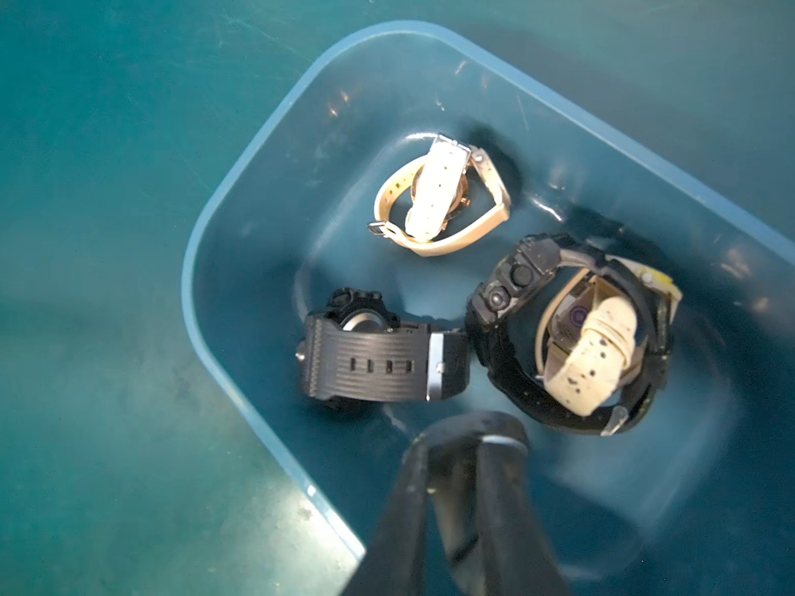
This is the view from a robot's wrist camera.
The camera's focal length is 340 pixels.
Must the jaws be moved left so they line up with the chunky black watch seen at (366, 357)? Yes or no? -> Yes.
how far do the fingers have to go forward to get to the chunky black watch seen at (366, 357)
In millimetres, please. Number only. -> 41
